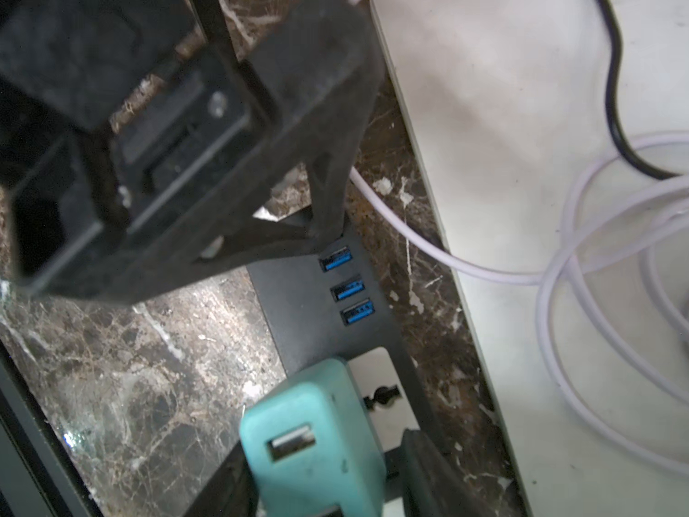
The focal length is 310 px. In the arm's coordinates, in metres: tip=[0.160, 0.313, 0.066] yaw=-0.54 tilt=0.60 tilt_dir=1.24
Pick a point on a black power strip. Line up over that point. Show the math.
Black power strip: pixel (306, 305)
Where the gripper would land: (333, 449)
Gap right in the image ~ -0.014 m
Gap up in the image ~ 0.042 m
Image right, in the arm's axes = (cos(yaw), sin(yaw)) = (cos(-0.54), sin(-0.54)) = (0.858, -0.514)
Image up, in the arm's axes = (-sin(yaw), cos(yaw)) = (0.514, 0.858)
Move = gap right * image right + gap up * image up = -0.014 * (0.858, -0.514) + 0.042 * (0.514, 0.858) = (0.010, 0.043) m
Target = tip + move = (0.160, 0.313) + (0.010, 0.043) = (0.170, 0.356) m
Length of the move = sqrt(0.010**2 + 0.043**2) = 0.044 m
Lined up already (within 0.02 m)? 0.044 >= 0.02, so no
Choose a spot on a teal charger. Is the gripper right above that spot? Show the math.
Teal charger: pixel (311, 452)
Where the gripper would land: (333, 449)
Gap right in the image ~ -0.002 m
Gap up in the image ~ 0.008 m
Image right, in the arm's axes = (cos(yaw), sin(yaw)) = (cos(-0.54), sin(-0.54)) = (0.858, -0.514)
Image up, in the arm's axes = (-sin(yaw), cos(yaw)) = (0.514, 0.858)
Move = gap right * image right + gap up * image up = -0.002 * (0.858, -0.514) + 0.008 * (0.514, 0.858) = (0.002, 0.008) m
Target = tip + move = (0.160, 0.313) + (0.002, 0.008) = (0.162, 0.321) m
Length of the move = sqrt(0.002**2 + 0.008**2) = 0.008 m
Lined up (within 0.02 m)? 0.008 < 0.02, so yes
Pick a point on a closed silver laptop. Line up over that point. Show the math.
Closed silver laptop: pixel (512, 143)
Where the gripper would land: (333, 449)
Gap right in the image ~ 0.073 m
Gap up in the image ~ 0.108 m
Image right, in the arm's axes = (cos(yaw), sin(yaw)) = (cos(-0.54), sin(-0.54)) = (0.858, -0.514)
Image up, in the arm's axes = (-sin(yaw), cos(yaw)) = (0.514, 0.858)
Move = gap right * image right + gap up * image up = 0.073 * (0.858, -0.514) + 0.108 * (0.514, 0.858) = (0.118, 0.055) m
Target = tip + move = (0.160, 0.313) + (0.118, 0.055) = (0.278, 0.368) m
Length of the move = sqrt(0.118**2 + 0.055**2) = 0.130 m
Lined up already (within 0.02 m)? 0.130 >= 0.02, so no
